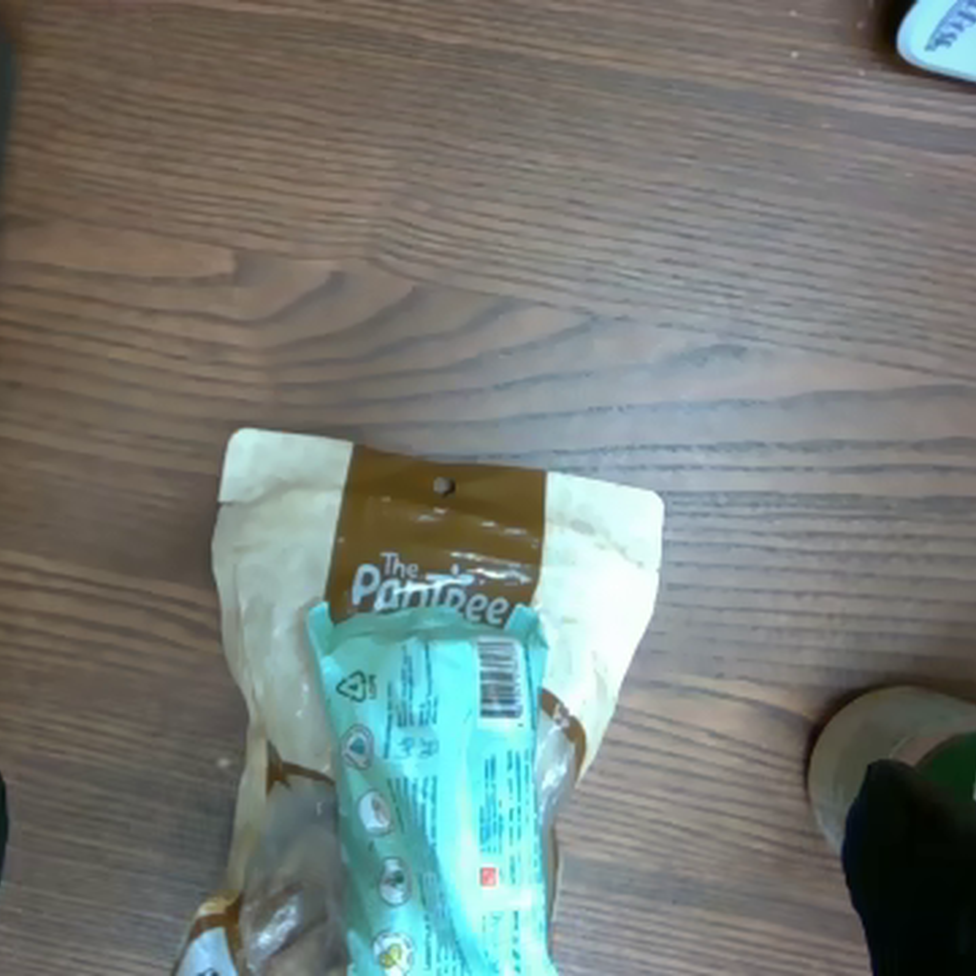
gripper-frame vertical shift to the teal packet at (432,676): down: 95 millimetres
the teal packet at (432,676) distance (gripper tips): 172 millimetres
